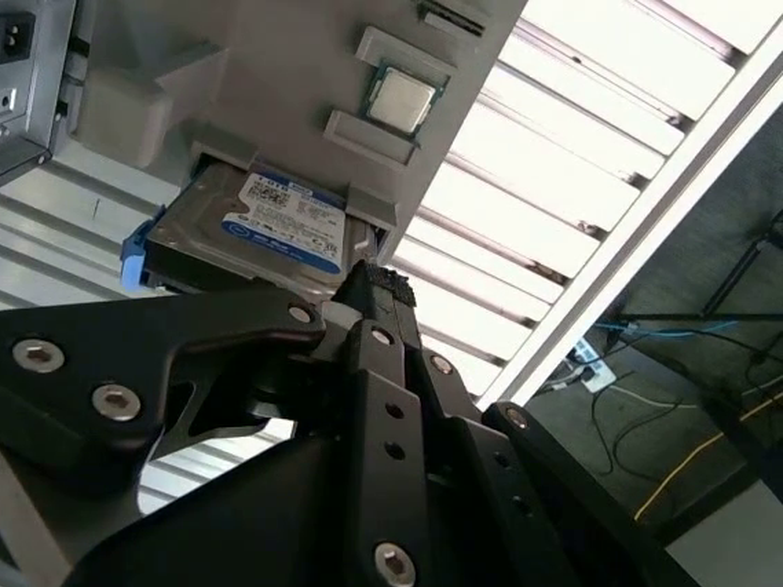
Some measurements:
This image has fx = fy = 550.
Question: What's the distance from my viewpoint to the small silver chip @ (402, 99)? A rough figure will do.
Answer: 12 in

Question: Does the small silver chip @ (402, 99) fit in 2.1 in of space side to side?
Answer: yes

